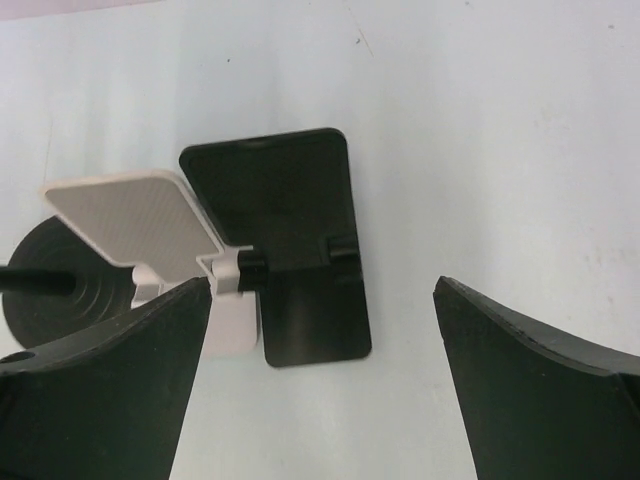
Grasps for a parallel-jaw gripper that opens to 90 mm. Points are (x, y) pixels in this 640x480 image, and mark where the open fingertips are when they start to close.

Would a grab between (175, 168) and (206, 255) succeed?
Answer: Yes

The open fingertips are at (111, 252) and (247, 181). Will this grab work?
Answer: No

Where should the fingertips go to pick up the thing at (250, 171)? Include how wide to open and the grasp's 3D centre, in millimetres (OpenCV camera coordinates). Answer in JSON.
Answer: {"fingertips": [[204, 132], [215, 292]], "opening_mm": 76, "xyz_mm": [-52, -15, 178]}

